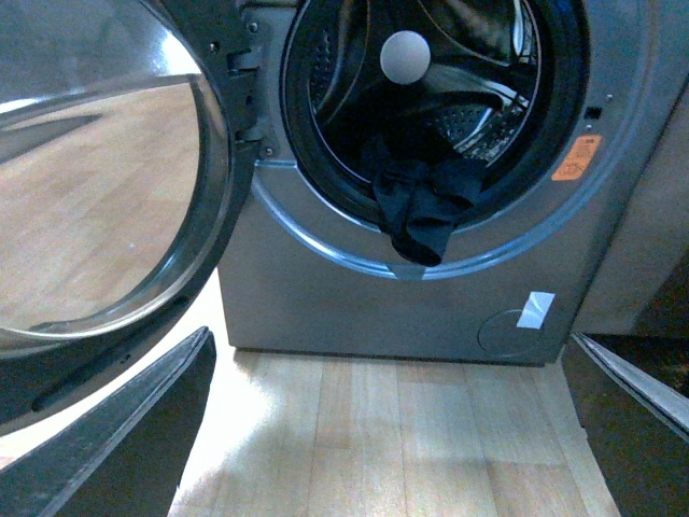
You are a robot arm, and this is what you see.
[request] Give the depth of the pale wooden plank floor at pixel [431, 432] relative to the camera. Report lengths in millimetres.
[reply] The pale wooden plank floor at pixel [431, 432] is at a depth of 708 mm.
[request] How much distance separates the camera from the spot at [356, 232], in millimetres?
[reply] The camera sees the spot at [356, 232] at a depth of 672 mm.
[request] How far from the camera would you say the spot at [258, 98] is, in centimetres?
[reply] The spot at [258, 98] sits 54.1 cm from the camera.
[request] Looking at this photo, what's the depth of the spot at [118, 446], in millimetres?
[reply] From the viewpoint of this photo, the spot at [118, 446] is 66 mm away.
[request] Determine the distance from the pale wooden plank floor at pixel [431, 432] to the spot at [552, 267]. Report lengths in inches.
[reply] The vector from the pale wooden plank floor at pixel [431, 432] to the spot at [552, 267] has a length of 13.1 in.
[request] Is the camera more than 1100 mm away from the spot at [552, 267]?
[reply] no
